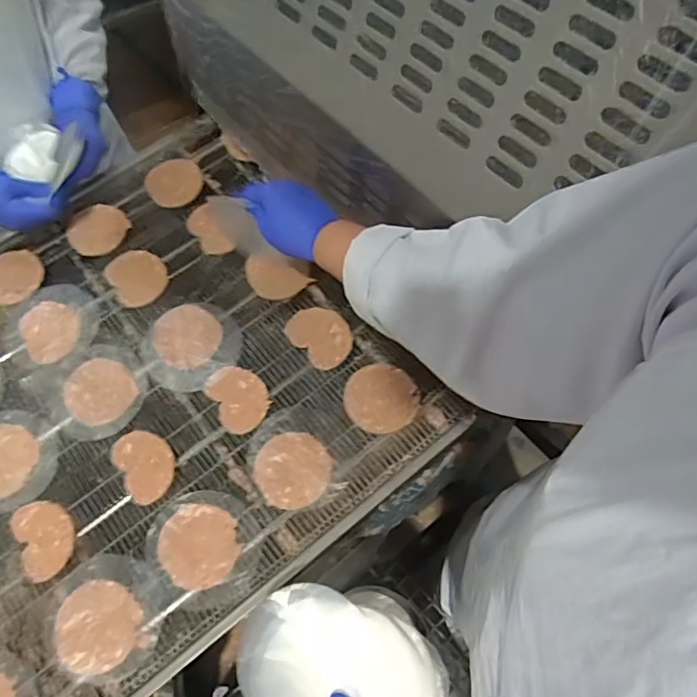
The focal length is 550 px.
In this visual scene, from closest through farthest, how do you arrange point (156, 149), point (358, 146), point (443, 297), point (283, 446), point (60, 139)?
point (443, 297)
point (358, 146)
point (283, 446)
point (60, 139)
point (156, 149)

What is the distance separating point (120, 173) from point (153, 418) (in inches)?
15.85

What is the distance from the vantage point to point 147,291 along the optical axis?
731 mm

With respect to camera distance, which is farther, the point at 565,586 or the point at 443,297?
the point at 443,297

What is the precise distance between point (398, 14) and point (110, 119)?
2.300ft

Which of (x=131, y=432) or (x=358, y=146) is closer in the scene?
(x=358, y=146)

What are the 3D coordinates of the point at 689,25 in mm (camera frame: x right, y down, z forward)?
(217, -205, 366)

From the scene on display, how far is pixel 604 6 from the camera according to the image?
1.288 feet

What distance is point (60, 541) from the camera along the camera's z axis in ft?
1.916

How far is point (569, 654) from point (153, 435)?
0.528 metres

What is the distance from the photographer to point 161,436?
639mm

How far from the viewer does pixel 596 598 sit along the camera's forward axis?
0.216m

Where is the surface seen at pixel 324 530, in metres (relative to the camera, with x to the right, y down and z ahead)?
(-0.027, 0.199, 0.589)

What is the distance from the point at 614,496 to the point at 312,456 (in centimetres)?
42.7

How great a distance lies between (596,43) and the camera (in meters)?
0.403

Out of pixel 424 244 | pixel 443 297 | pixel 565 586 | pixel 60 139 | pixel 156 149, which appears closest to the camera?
pixel 565 586

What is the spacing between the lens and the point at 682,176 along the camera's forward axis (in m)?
0.281

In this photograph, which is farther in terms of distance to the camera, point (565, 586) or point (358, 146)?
point (358, 146)

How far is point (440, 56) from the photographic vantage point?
19.01 inches

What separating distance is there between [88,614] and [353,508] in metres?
0.294

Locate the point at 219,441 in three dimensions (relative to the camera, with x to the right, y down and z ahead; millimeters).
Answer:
(-152, 110, 638)

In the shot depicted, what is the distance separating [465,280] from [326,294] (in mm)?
311

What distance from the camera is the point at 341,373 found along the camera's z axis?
67.2 centimetres
